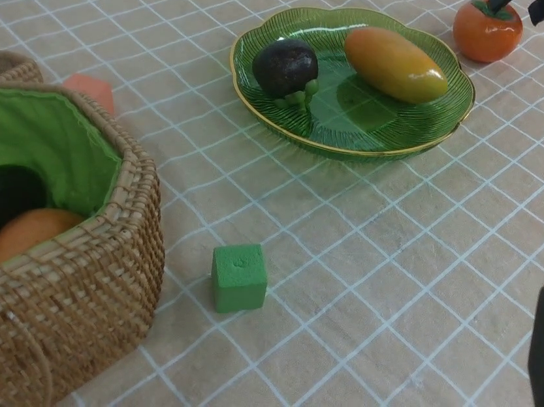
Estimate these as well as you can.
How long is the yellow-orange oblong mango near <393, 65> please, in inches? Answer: 4.6 in
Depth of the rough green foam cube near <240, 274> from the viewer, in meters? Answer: 0.418 m
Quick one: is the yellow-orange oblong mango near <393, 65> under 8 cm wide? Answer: yes
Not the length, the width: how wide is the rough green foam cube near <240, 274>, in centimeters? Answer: 3.8 cm
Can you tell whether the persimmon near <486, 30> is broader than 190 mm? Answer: no
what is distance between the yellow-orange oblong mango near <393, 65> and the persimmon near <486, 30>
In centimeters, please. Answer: 14.6 cm
